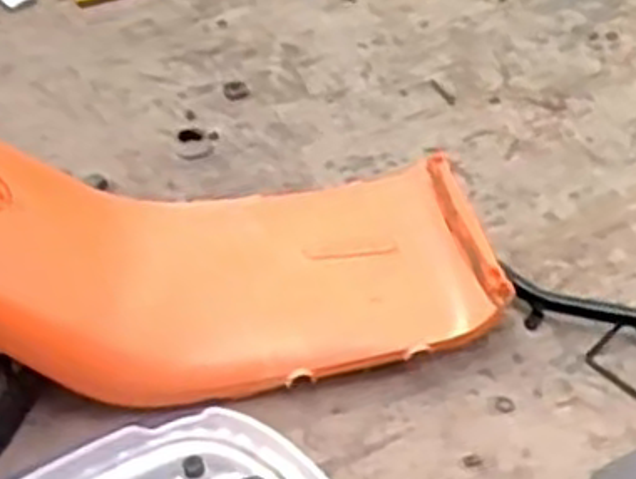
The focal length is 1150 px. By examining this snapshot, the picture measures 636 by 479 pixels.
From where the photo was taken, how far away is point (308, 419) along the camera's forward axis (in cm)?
112.1

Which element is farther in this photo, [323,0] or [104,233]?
[323,0]

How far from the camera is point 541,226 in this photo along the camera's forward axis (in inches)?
53.59

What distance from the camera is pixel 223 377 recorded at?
1114mm

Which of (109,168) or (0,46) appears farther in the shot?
(0,46)

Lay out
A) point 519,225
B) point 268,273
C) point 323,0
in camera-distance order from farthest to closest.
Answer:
point 323,0 > point 519,225 > point 268,273

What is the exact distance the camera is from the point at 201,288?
112.4 cm

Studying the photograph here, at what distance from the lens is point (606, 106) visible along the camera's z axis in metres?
1.544

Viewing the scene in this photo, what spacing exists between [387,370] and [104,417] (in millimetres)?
288

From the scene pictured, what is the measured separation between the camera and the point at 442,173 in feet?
4.180

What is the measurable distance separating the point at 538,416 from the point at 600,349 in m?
0.113

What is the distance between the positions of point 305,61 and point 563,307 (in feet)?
1.708

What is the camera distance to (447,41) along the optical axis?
1.612 metres

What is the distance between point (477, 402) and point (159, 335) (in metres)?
0.323

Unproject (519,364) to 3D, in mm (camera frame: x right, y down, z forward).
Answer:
(207, 128, 1194)

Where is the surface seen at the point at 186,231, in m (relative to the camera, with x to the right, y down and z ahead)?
(-0.135, -0.008, 1.178)

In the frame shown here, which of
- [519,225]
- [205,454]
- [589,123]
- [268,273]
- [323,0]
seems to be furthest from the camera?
[323,0]

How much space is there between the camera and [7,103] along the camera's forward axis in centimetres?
144.6

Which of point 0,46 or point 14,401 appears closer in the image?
point 14,401

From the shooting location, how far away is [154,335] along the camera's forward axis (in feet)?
3.603

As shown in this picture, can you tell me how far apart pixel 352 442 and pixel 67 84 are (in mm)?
650

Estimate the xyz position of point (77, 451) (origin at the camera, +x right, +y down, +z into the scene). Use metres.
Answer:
(-0.216, 0.190, 1.032)

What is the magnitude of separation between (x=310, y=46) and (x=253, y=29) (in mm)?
82
